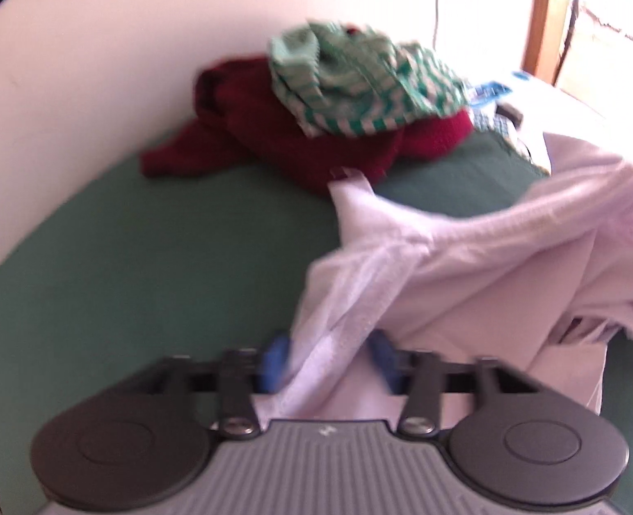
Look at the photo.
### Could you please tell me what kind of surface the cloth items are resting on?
A dark green, fabric-like surface

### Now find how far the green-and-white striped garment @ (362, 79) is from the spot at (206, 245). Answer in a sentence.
Measured point to point, the spot at (206, 245) and the green-and-white striped garment @ (362, 79) are 23 cm apart.

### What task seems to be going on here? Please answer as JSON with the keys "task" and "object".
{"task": "handling or sorting laundry", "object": "pale pinkish-white cloth"}

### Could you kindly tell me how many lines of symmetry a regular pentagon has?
A regular pentagon has five lines of symmetry.

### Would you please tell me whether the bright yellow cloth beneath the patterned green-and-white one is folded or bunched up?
The cloth beneath the patterned one is actually dark red rather than yellow, and it is bunched up.

